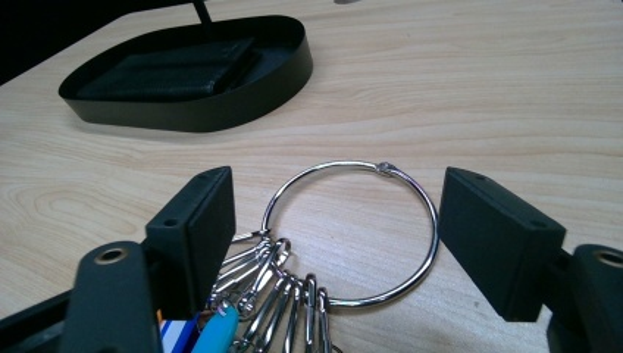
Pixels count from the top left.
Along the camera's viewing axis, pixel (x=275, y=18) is 324 millimetres out.
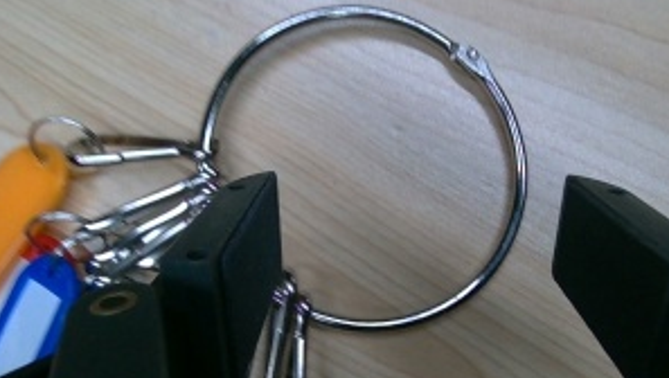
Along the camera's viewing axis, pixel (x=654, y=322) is 68 millimetres out.
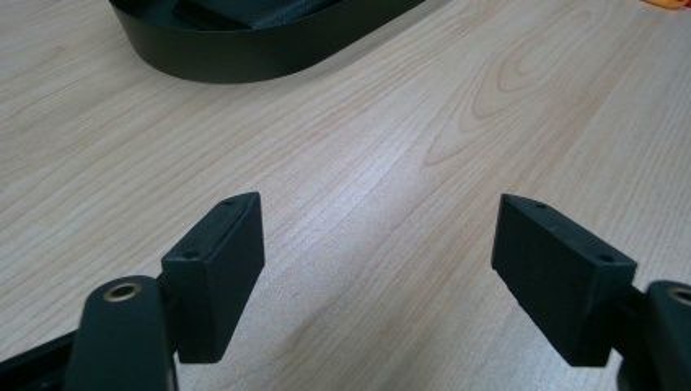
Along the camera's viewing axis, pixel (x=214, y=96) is 193 millimetres out.
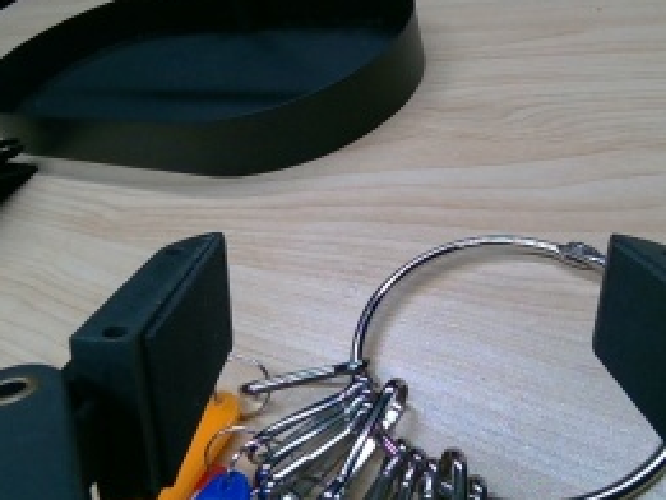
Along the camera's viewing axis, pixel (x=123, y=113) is 341 millimetres out.
